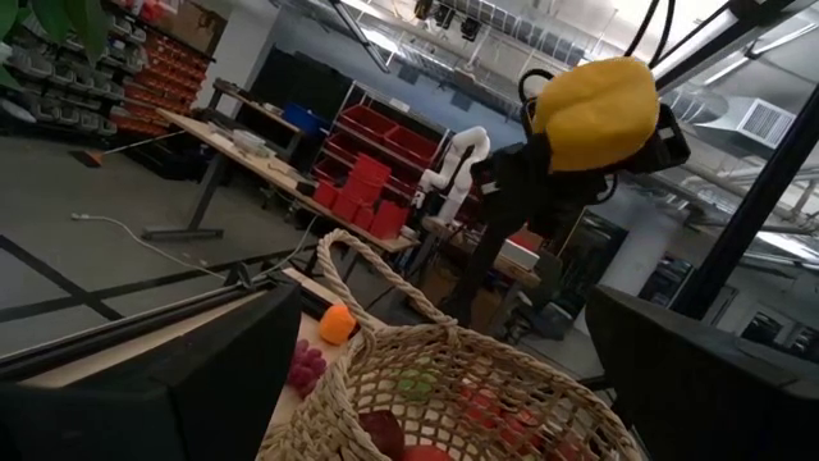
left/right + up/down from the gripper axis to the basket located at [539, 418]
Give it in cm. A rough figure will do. 12 centimetres right / 28 centimetres down
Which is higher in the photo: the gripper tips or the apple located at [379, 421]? the gripper tips
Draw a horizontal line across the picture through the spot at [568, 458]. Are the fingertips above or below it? above
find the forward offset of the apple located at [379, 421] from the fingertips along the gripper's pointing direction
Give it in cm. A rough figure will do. 23 centimetres
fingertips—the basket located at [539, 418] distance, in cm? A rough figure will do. 39 centimetres
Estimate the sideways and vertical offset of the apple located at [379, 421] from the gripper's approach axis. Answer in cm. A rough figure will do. 4 centimetres left / 26 centimetres down
